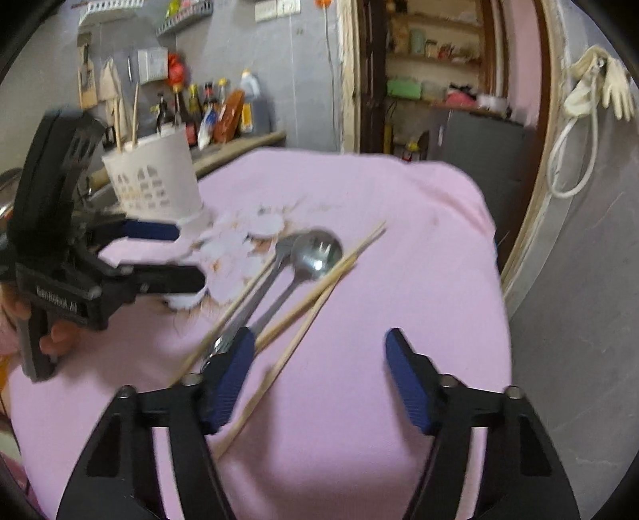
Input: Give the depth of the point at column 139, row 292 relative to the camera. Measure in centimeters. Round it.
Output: 10
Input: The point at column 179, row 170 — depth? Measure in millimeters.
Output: 225
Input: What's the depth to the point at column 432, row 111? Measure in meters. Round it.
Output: 1.04
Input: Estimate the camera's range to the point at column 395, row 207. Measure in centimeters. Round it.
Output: 28
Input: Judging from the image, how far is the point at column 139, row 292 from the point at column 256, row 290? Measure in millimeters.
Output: 102
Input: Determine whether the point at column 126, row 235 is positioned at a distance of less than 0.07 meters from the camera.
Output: no
